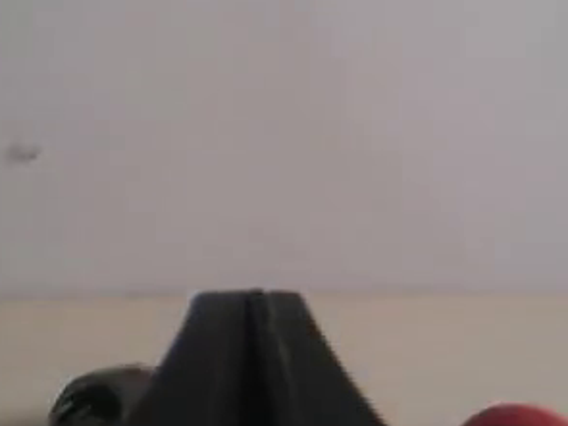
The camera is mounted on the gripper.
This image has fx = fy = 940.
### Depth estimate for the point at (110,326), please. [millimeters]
~704 mm

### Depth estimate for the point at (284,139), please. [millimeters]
~733 mm

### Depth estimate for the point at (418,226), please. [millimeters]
~821 mm

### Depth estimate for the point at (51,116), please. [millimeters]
~656 mm

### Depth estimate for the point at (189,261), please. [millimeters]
~751 mm

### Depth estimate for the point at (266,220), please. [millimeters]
~760 mm

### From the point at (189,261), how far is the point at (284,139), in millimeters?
~121 mm

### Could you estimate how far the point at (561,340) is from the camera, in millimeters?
~852 mm

